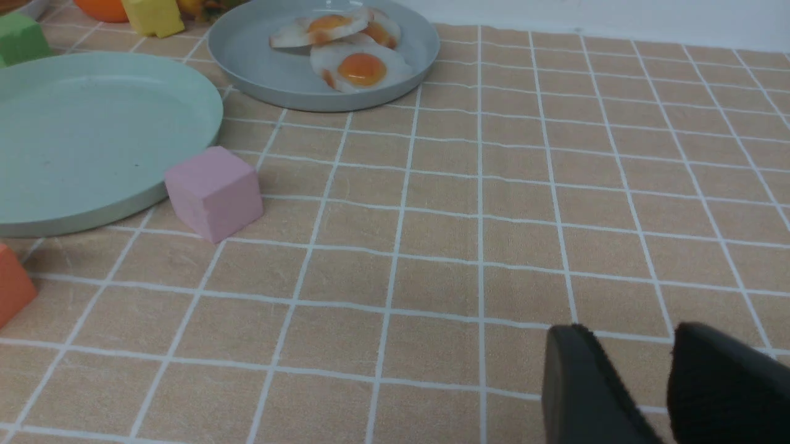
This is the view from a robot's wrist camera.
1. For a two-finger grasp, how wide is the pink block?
The pink block: about 5.2 centimetres.
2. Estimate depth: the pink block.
About 29.1 centimetres from the camera.
